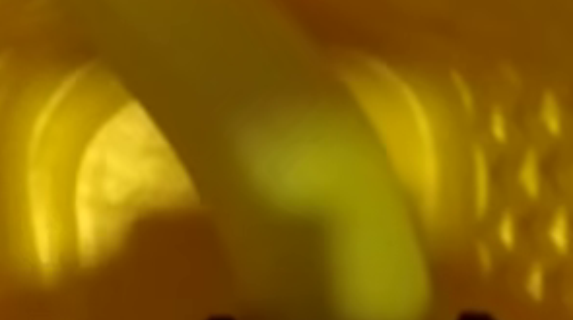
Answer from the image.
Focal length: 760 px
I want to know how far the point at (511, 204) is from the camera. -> It's 0.194 m away.
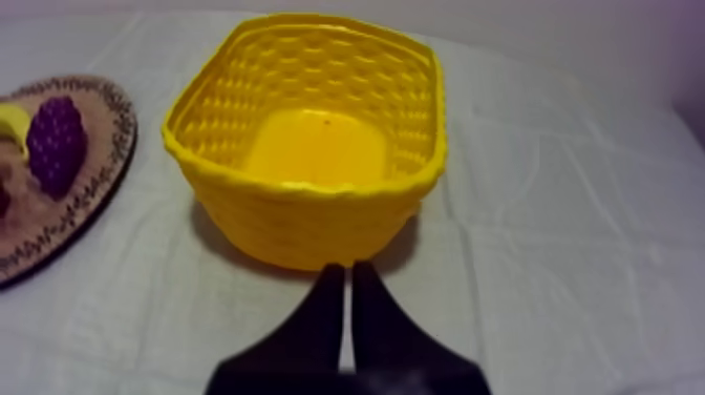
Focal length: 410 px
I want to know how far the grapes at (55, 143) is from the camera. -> It's 0.290 m away.
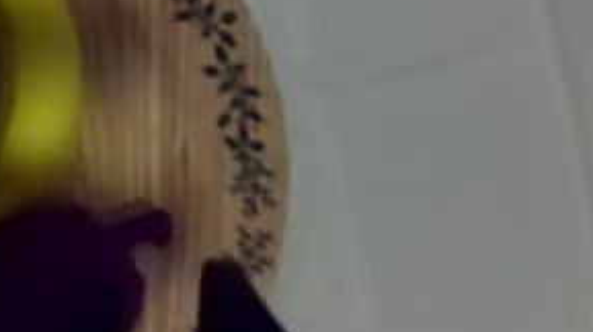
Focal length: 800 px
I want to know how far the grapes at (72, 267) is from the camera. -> It's 0.271 m away.
